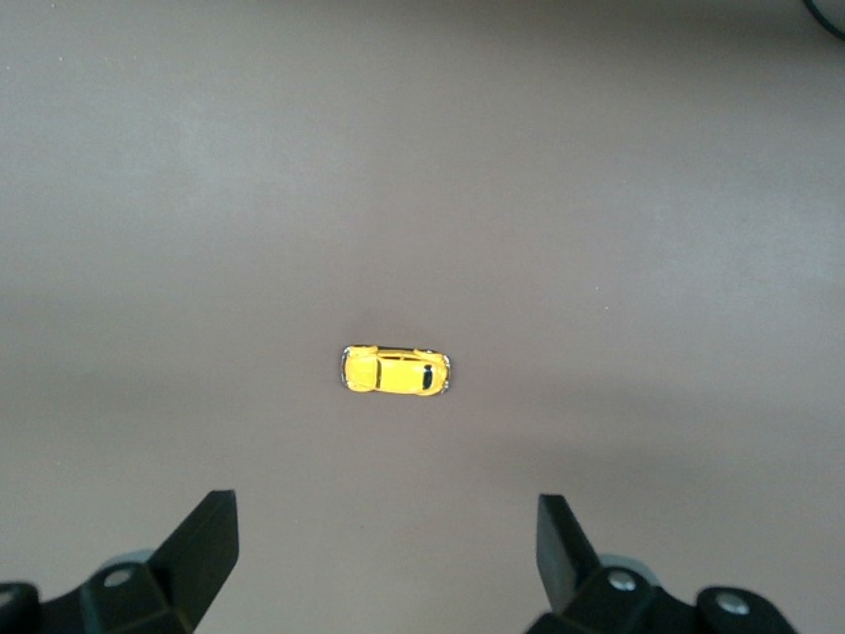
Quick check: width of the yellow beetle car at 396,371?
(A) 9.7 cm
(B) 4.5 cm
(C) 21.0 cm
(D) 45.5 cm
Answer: B
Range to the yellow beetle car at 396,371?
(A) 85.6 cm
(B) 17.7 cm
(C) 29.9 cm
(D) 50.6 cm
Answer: D
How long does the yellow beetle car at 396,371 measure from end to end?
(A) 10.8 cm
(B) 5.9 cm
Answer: A
